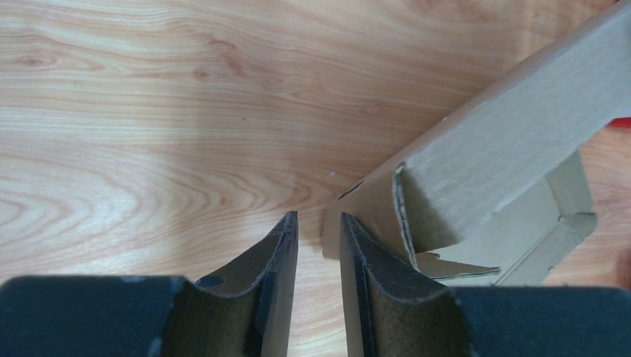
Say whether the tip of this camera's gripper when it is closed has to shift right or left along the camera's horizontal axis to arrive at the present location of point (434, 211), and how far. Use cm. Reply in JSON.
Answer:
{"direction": "right", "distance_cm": 3.8}

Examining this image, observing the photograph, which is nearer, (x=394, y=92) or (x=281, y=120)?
(x=281, y=120)

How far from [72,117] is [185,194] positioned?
0.065 m

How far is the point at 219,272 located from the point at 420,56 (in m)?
0.227

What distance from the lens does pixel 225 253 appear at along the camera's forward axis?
0.637ft

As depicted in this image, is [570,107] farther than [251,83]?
No

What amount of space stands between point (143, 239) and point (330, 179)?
0.117 meters

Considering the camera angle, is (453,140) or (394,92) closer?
(453,140)

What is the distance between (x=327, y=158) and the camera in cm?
21.8

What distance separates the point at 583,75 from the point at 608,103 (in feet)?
0.043

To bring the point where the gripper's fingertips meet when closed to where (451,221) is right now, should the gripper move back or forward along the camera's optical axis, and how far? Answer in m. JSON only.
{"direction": "back", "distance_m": 0.046}

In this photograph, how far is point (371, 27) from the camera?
226mm

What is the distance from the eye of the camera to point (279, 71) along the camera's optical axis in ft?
0.658

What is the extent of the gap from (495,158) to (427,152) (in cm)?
2.3

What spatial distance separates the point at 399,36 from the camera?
237 millimetres

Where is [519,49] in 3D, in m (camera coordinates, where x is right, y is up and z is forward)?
(0.182, 0.122, 0.293)

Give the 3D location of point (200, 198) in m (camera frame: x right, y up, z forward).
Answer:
(-0.070, -0.010, 0.186)

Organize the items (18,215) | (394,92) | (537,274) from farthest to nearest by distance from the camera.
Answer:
(537,274) → (394,92) → (18,215)

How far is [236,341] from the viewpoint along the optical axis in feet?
0.178

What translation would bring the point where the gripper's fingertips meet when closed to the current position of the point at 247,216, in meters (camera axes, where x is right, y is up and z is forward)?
(-0.044, -0.004, 0.049)

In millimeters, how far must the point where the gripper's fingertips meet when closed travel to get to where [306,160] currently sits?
71

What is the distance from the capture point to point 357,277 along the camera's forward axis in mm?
87

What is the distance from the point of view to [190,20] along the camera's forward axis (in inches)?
6.99

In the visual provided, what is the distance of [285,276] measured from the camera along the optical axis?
9.8 centimetres

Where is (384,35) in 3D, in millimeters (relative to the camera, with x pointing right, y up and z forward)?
(45, 106, 231)

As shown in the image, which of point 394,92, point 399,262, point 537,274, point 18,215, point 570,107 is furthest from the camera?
point 537,274

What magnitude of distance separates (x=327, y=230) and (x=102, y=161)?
0.432ft
